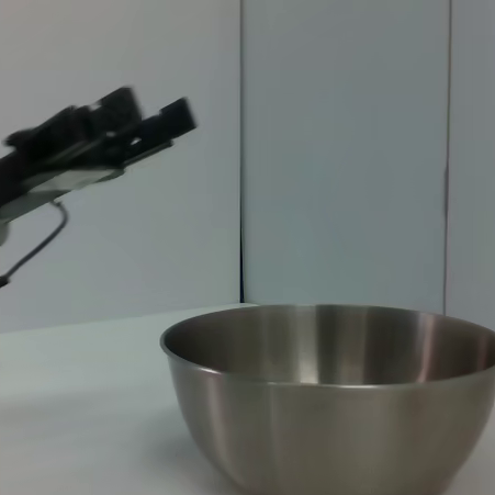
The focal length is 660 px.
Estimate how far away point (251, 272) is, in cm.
106.9
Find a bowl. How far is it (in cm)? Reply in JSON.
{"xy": [335, 401], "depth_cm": 34.4}
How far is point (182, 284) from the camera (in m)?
1.05
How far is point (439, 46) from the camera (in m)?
0.71
